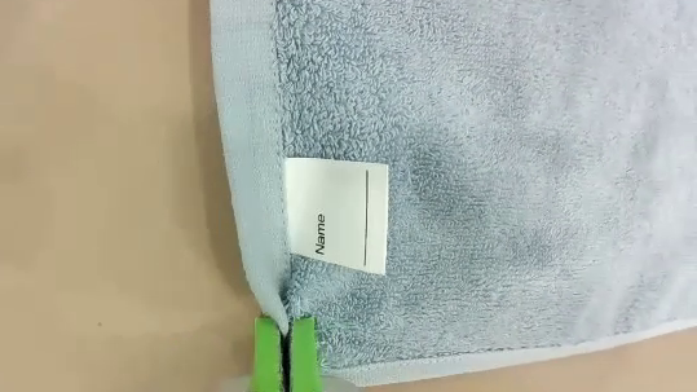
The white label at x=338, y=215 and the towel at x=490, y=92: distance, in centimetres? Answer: Roughly 6.4 cm.
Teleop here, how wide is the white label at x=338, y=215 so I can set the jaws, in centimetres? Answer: Roughly 3.1 cm.
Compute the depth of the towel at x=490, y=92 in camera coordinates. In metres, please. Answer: Roughly 0.136 m.
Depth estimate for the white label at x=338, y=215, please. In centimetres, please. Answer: Roughly 14.2 cm.
